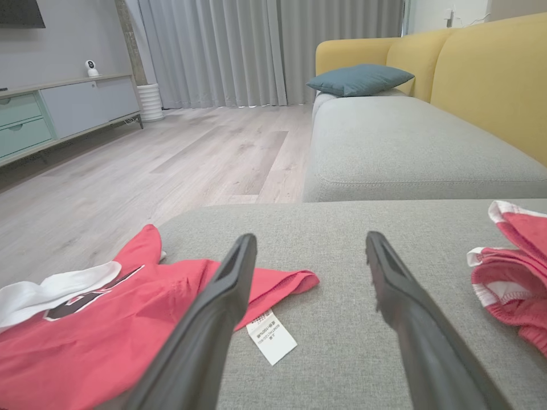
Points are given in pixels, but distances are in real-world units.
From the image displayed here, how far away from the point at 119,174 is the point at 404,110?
160.2cm

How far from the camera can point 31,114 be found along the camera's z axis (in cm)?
185.6

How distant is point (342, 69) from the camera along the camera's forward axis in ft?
5.67

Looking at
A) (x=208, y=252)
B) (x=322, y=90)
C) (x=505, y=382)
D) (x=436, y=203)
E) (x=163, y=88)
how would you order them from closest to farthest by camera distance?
(x=505, y=382), (x=208, y=252), (x=436, y=203), (x=322, y=90), (x=163, y=88)

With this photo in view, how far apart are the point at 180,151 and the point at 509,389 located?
214.8cm

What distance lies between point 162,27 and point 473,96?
3.67 metres

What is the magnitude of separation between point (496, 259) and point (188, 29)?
4.06 meters

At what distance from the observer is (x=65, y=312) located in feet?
0.77

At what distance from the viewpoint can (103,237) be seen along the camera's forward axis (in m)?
1.14

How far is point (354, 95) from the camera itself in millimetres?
1514

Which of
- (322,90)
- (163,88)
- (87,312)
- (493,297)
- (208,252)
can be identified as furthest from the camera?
(163,88)

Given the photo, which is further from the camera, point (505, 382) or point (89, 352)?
point (89, 352)

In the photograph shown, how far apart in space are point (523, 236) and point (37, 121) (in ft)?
8.06

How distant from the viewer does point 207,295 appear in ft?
0.25

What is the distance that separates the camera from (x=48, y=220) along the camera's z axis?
132.8 centimetres

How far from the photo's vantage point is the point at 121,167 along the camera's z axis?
1903 millimetres

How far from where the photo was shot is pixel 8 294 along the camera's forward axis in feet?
0.79

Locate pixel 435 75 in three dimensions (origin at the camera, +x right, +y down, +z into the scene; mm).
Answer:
(820, -665, 1337)

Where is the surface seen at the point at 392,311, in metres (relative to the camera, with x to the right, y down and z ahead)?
(0.035, 0.031, 0.076)

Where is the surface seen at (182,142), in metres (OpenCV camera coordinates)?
(-0.715, -0.501, 2.346)

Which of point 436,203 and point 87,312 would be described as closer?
point 87,312

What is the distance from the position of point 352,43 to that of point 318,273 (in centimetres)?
281.8

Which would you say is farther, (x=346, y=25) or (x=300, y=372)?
(x=346, y=25)
